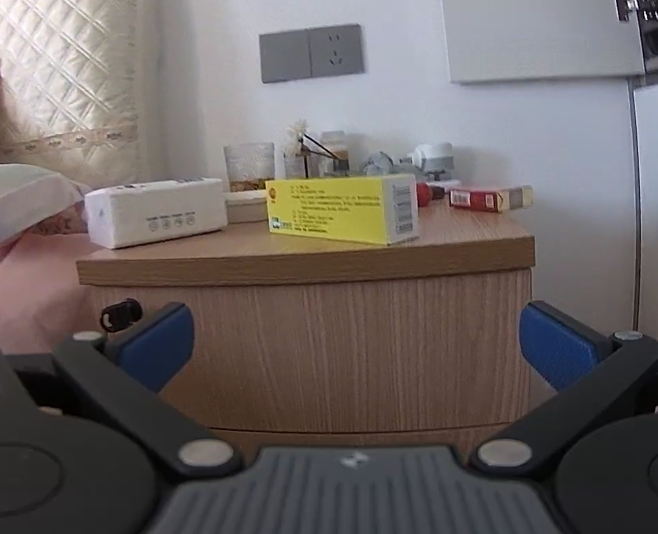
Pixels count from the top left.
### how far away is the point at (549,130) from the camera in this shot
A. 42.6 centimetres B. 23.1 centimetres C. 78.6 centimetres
C

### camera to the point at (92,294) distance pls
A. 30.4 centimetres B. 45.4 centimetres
B

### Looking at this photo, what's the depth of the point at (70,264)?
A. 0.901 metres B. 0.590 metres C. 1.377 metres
B

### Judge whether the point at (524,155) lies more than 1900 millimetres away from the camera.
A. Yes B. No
B

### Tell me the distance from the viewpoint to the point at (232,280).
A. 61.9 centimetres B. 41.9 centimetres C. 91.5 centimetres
B

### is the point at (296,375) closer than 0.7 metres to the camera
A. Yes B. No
A

